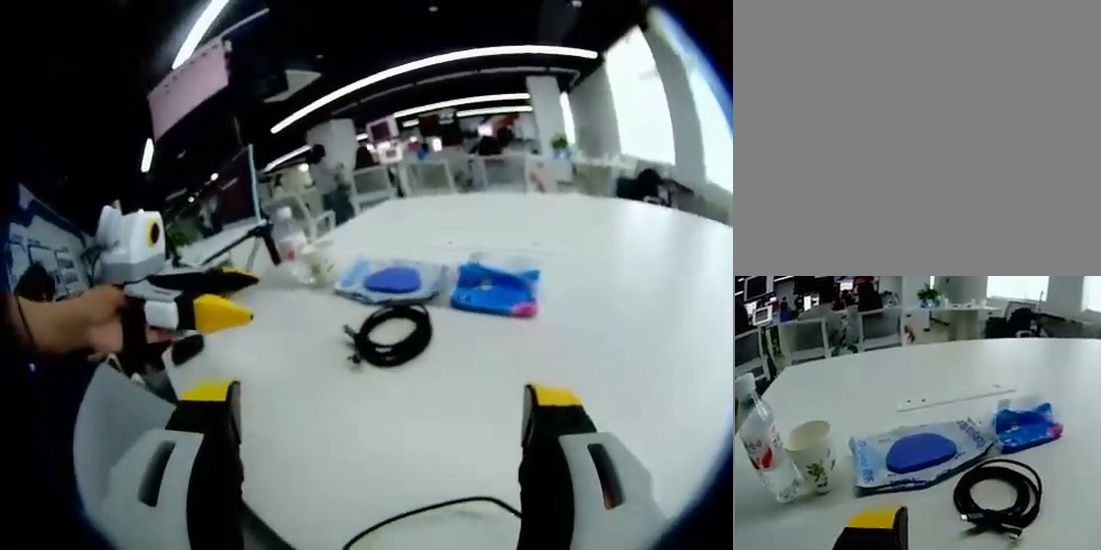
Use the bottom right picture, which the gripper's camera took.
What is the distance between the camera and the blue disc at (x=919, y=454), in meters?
about 0.365 meters
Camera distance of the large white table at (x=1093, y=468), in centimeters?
about 29.5 centimeters
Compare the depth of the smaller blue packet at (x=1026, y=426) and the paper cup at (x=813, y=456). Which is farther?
the smaller blue packet
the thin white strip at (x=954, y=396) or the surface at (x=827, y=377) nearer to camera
the thin white strip at (x=954, y=396)
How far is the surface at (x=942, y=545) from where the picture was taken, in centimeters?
about 23.9 centimeters
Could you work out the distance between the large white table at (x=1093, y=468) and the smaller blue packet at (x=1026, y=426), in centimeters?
about 14.1 centimeters
